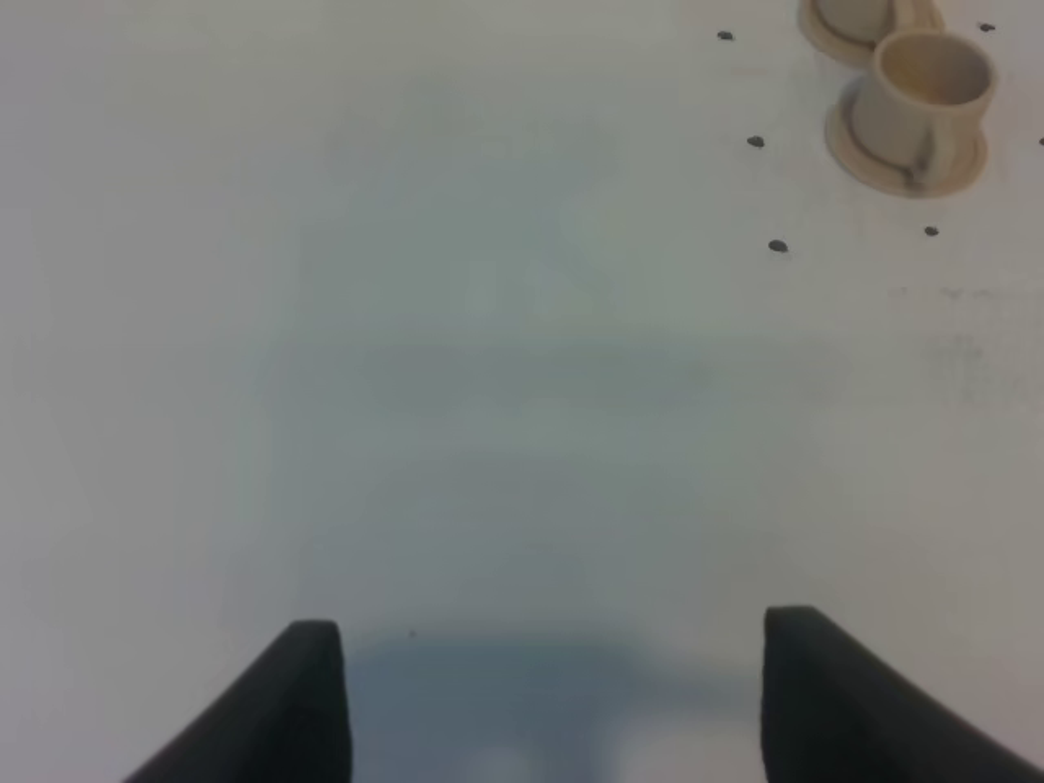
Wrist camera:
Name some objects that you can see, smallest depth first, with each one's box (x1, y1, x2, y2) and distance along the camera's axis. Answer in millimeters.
beige saucer: [825, 90, 989, 197]; 444 mm
beige cup: [848, 29, 997, 189]; 450 mm
beige saucer: [799, 0, 944, 69]; 483 mm

